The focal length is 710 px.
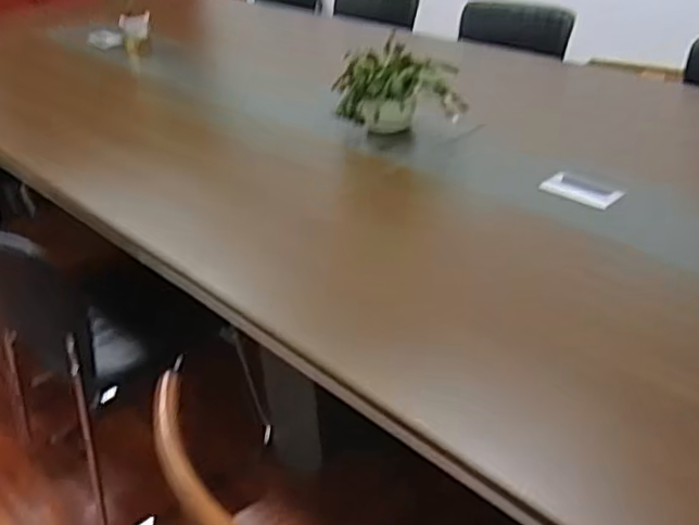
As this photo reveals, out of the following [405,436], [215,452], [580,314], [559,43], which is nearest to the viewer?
[405,436]

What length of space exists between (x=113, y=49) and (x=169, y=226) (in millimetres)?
646

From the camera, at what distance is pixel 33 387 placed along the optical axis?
177.8 cm

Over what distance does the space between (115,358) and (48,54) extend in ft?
4.455

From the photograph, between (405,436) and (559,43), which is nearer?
(405,436)

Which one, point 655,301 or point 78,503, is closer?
point 655,301

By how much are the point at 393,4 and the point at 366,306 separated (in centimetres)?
147.4

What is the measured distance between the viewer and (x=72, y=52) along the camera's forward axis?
7.782 feet

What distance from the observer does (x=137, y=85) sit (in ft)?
7.987

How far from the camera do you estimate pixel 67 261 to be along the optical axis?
2.158m

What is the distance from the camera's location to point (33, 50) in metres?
2.317

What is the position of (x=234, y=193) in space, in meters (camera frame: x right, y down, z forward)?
(-0.414, -0.249, 2.580)

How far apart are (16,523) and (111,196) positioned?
42.18 inches

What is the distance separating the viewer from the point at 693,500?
4.099 feet

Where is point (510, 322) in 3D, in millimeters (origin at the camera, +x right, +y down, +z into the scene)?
(332, 124, 1473)

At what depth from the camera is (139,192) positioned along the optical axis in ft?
7.904

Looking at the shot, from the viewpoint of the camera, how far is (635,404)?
132.6 cm

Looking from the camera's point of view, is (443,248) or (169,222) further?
(169,222)

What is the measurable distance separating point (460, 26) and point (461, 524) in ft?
5.571

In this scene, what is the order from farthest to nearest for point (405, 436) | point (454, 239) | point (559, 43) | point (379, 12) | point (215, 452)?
point (379, 12) → point (559, 43) → point (215, 452) → point (454, 239) → point (405, 436)

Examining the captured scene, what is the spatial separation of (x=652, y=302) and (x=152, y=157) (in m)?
1.757

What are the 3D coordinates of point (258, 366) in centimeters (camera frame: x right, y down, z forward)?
(-21.2, 24.3, 167.3)

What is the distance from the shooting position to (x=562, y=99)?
2240mm
